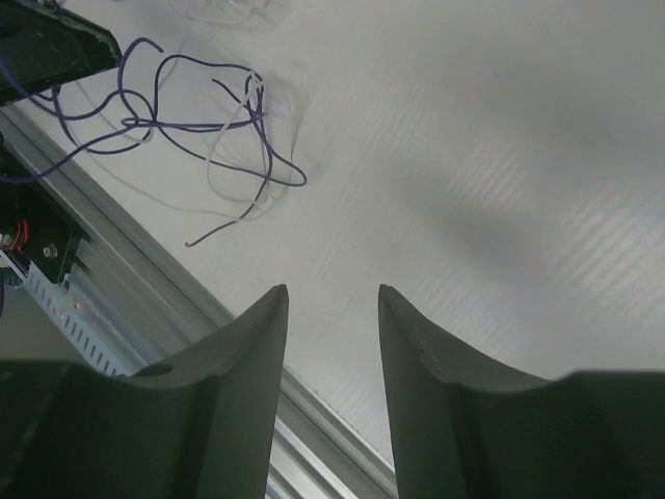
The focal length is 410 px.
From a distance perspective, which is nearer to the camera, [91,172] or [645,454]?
[645,454]

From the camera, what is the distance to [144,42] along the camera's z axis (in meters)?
0.306

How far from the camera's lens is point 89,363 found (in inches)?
15.72

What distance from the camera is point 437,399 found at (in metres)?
0.067

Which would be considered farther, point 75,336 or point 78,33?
point 75,336

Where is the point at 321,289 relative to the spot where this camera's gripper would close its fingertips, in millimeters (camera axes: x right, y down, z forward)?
(-7, 5, 121)

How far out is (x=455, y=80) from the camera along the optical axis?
8.44 inches

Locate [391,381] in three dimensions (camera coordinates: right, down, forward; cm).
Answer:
(1.7, 3.8, 12.3)

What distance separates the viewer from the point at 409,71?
0.735 ft

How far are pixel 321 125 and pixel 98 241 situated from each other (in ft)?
0.803

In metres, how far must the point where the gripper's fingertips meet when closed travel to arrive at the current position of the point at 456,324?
0.113

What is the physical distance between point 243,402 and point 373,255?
17.3 cm

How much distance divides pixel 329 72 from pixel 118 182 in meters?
0.211

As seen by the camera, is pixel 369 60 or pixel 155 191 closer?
pixel 369 60

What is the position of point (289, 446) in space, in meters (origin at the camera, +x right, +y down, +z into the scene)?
(-0.033, 0.143, 0.302)

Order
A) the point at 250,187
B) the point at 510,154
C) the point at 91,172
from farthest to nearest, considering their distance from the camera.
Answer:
the point at 91,172 → the point at 250,187 → the point at 510,154

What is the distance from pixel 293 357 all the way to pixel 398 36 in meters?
0.215

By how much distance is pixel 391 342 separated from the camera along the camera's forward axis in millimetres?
122

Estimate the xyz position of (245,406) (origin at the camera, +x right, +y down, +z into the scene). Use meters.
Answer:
(-0.019, 0.033, 0.087)

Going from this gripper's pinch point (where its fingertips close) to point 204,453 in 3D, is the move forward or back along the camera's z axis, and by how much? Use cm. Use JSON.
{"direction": "back", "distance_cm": 8.8}

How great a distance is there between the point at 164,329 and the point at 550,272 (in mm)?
293

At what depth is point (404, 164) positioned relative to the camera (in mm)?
233

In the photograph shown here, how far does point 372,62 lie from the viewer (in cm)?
23.2

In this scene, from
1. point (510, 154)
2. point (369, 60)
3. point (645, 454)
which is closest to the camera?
point (645, 454)

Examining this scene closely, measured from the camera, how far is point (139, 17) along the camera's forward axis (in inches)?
12.02

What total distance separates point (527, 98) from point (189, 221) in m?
0.243

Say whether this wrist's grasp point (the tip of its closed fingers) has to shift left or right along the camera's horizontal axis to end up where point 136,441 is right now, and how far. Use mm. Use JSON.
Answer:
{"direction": "left", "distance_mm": 22}
